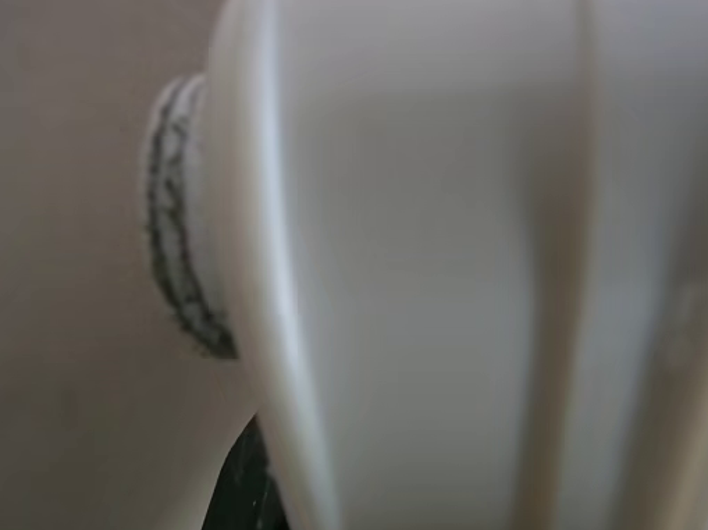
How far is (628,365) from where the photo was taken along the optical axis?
0.059 m

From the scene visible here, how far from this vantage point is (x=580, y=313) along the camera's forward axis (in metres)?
0.056

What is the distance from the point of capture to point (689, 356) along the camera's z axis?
5.9 centimetres

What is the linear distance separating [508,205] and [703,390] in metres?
0.032

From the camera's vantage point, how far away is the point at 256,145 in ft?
0.196

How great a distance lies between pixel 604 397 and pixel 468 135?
0.107 ft

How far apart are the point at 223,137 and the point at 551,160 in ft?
0.122

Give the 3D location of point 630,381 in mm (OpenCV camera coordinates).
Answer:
(31, 13, 59)

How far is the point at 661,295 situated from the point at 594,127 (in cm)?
2.0

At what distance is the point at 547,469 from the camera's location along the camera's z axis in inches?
2.38

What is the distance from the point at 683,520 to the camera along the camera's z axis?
2.47 inches

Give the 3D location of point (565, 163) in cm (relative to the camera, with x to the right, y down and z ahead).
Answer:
(2.2, -1.0, 5.5)

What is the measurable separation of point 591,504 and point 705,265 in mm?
31

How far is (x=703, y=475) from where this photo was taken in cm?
6.2

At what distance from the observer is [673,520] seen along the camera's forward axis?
0.063 m

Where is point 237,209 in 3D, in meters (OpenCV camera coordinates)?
(-0.013, -0.006, 0.062)

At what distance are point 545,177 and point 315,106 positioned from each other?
25 mm

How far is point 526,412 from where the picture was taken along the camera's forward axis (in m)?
0.059
